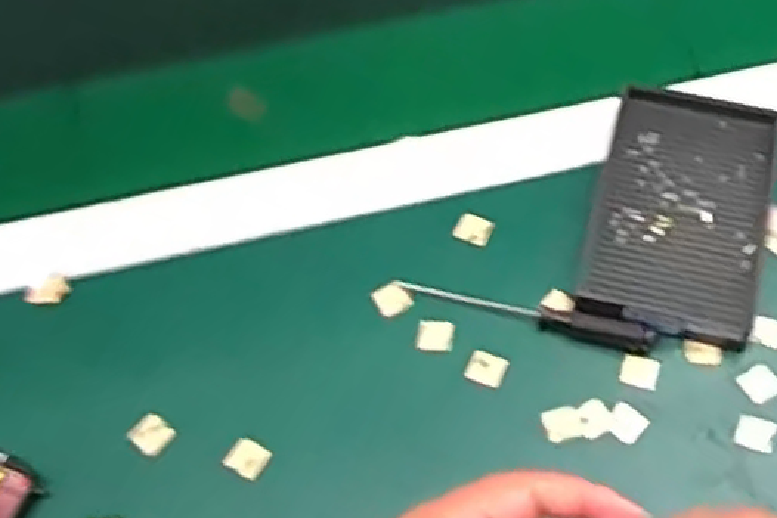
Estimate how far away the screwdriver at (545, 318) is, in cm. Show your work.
Opposite edges: (398, 285), (656, 342)
True span across the view ≈ 13.4 cm
Span in the image = √((656 − 398)² + (342 − 285)²) = 264 px
Focal length ≈ 1000 px
Depth = focal length × true span / span in the image = 1000 × 13.4 / 264 = 50.8 cm
